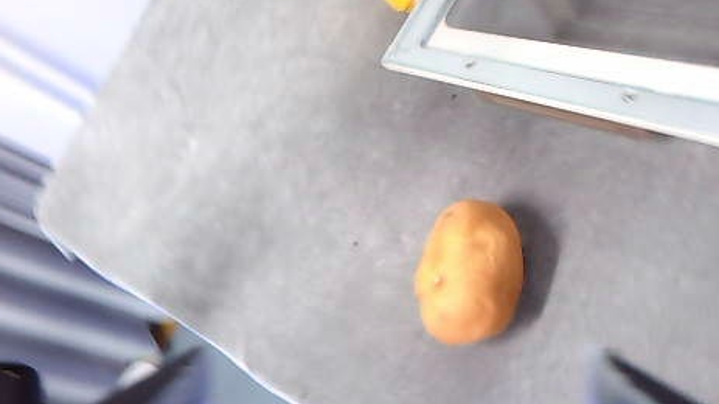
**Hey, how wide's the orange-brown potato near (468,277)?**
63 mm.

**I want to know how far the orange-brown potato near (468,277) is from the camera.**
402 mm.

